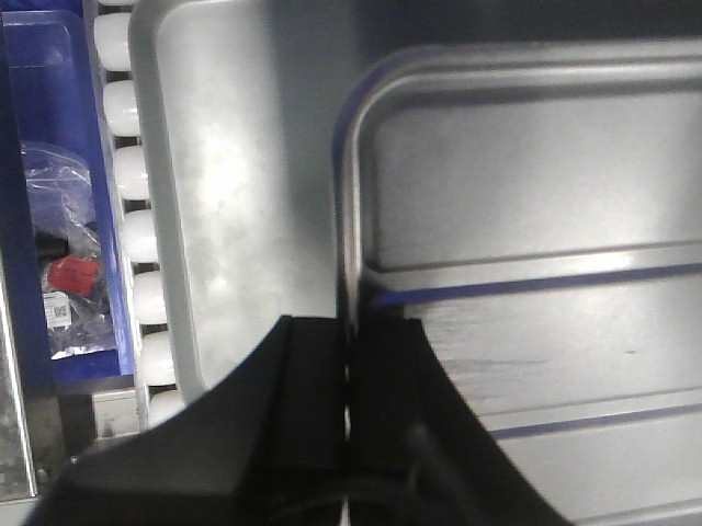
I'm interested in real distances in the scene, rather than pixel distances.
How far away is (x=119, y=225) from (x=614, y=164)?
0.870ft

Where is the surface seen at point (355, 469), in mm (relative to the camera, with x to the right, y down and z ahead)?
(2, 31, 72)

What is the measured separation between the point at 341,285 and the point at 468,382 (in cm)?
4.9

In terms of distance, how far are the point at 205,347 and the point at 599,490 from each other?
20.6 centimetres

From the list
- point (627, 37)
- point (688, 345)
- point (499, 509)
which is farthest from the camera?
point (627, 37)

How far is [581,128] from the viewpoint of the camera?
117 millimetres

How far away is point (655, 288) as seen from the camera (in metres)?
0.14

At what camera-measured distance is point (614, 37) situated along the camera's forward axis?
268 mm

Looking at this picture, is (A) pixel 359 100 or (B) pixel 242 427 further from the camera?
(A) pixel 359 100

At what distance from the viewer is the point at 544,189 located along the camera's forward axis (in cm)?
12.1

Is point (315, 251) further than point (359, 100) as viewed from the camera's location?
Yes

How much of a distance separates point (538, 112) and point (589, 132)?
14mm

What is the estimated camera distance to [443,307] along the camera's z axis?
12.6 cm

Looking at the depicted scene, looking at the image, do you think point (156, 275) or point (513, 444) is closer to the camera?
point (513, 444)

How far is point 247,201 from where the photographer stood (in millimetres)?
293

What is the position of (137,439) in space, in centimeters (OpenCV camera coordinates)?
(-2.4, 2.5, 6.6)

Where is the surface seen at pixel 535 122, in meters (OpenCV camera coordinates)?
(0.042, -0.025, 0.115)

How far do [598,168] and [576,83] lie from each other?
0.082 feet

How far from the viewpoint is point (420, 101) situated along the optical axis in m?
0.11

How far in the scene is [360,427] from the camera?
3.04 inches

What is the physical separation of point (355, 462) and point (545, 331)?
0.08 m

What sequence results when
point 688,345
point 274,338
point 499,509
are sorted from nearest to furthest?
point 499,509, point 274,338, point 688,345

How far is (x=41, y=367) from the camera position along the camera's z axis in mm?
313
